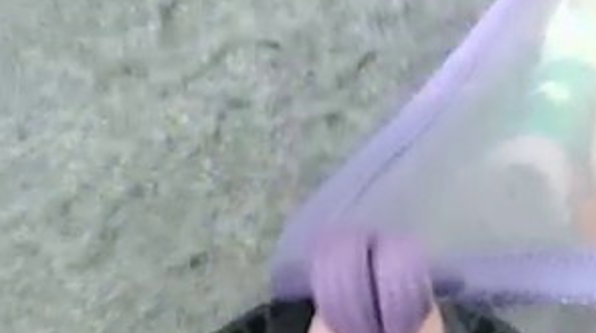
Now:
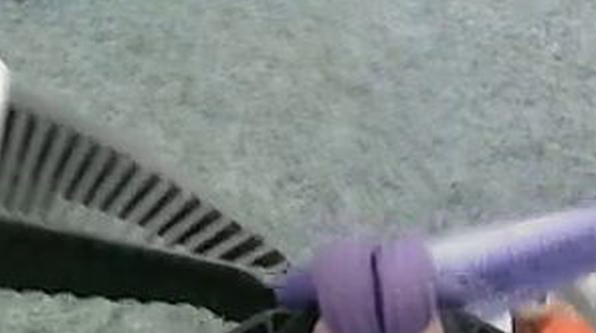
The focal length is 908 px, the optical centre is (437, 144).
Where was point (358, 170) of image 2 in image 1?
out of view
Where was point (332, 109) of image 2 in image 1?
out of view
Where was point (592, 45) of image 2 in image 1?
out of view
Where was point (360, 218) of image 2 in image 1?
out of view
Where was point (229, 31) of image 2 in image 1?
out of view
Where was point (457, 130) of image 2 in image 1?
out of view
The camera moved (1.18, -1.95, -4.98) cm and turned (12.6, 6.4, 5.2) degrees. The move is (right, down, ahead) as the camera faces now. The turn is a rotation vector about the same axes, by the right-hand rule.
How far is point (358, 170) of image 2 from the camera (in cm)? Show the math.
Same point in image 1: out of view, so can't triangulate
Estimated depth ≈ 40.3 cm
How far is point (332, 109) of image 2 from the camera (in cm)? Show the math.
Same point in image 1: out of view, so can't triangulate
Estimated depth ≈ 43.8 cm
